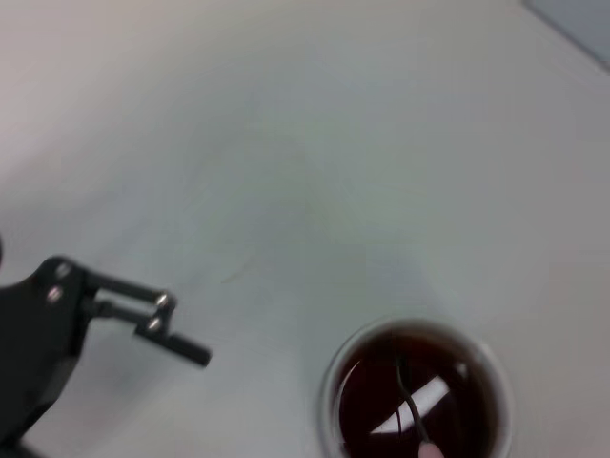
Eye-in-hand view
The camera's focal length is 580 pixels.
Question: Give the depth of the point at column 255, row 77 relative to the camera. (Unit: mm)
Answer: The point at column 255, row 77 sits about 410 mm away.

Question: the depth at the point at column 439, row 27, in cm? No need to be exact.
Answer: Approximately 41 cm.

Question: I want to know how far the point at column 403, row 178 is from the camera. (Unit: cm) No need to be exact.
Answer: The point at column 403, row 178 sits about 37 cm away.

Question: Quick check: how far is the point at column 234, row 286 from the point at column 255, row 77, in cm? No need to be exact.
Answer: About 15 cm.

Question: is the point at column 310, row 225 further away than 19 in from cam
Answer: no

